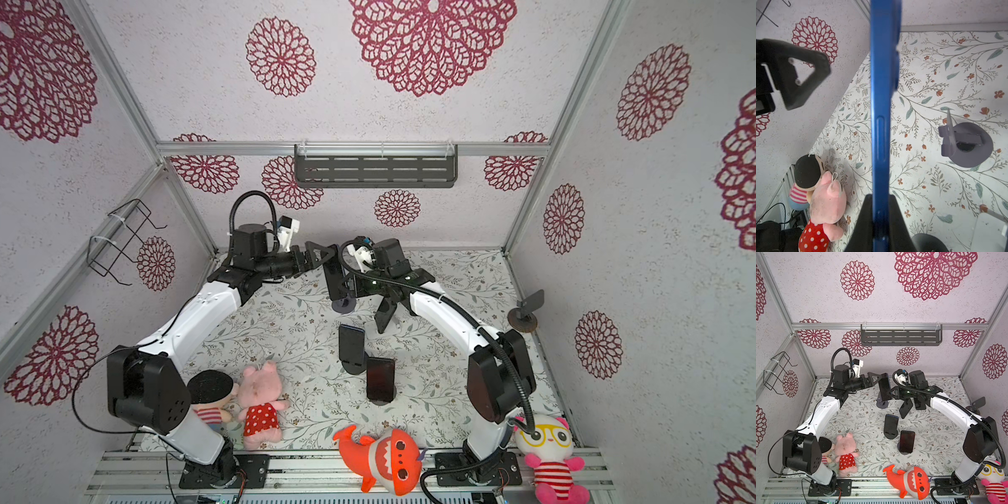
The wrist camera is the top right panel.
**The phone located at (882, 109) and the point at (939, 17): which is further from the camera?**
The point at (939, 17).

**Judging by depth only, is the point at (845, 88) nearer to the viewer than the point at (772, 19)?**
No.

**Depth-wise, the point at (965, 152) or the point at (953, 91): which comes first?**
The point at (965, 152).

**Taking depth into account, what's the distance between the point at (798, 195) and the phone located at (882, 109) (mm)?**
523 mm.

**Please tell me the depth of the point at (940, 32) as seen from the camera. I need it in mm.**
417 mm.

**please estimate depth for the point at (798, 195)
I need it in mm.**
450 mm.

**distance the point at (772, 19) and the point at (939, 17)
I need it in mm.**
526 mm.

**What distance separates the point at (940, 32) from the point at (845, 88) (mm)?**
453 mm.

